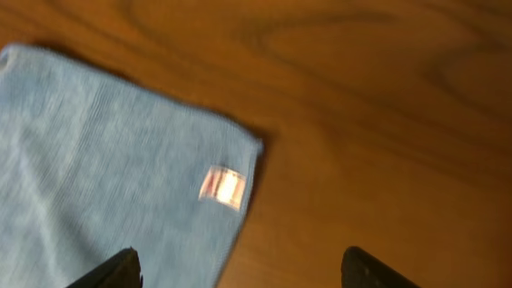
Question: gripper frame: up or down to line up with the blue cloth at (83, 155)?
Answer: down

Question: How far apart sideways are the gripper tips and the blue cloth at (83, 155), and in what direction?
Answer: left by 12.5 centimeters

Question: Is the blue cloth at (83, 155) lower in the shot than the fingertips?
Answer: no

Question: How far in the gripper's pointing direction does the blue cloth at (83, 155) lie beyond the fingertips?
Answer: 14.5 centimeters

